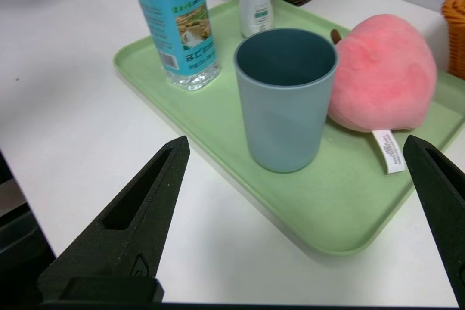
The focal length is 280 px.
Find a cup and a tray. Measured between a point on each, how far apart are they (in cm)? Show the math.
Cup: pixel (284, 99), depth: about 17.6 cm
Tray: pixel (359, 206), depth: about 23.7 cm
Difference in the image plane: about 10.3 cm
Depth difference = 23.7 - 17.6 = 6.1 cm
Total distance = sqrt(difference in the image plane^2 + depth difference^2) = sqrt(10.3^2 + 6.1^2) = 12.0 cm
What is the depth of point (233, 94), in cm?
32.7
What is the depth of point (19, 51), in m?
0.397
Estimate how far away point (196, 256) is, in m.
0.216
